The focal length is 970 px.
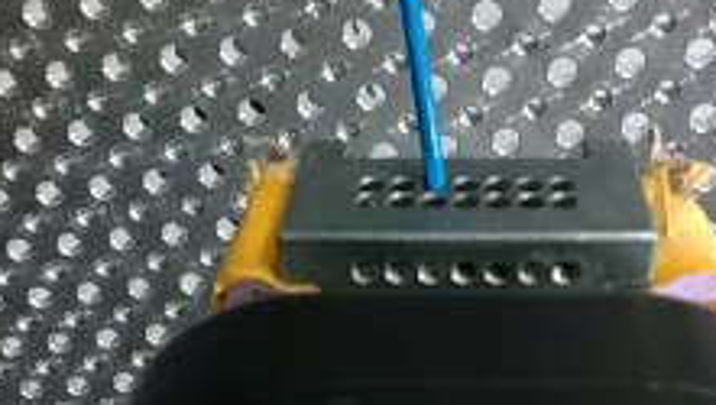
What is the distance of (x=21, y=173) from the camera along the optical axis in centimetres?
35.0

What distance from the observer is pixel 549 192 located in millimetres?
117

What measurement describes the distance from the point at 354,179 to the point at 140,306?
25.5 centimetres

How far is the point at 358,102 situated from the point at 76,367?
0.16 metres

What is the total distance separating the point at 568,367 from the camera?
0.08 meters

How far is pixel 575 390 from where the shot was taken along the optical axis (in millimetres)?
82

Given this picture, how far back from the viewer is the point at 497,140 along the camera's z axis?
12.05 inches

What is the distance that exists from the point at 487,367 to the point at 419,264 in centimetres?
2.9

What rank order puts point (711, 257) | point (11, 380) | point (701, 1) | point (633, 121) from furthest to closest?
point (11, 380) > point (633, 121) > point (701, 1) > point (711, 257)

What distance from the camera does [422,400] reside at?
82 mm

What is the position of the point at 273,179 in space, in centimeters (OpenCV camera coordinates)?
(-1.1, -0.3, 12.8)

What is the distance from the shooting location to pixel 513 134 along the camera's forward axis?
0.996 ft

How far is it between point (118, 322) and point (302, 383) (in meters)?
0.30

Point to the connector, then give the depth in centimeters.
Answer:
[464, 212], 11.5 centimeters

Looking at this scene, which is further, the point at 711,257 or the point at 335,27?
the point at 335,27

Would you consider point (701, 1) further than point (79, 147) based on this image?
No

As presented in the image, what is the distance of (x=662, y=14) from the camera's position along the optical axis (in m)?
0.28

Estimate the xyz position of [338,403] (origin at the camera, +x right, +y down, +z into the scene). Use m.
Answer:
(-0.002, 0.017, 0.083)
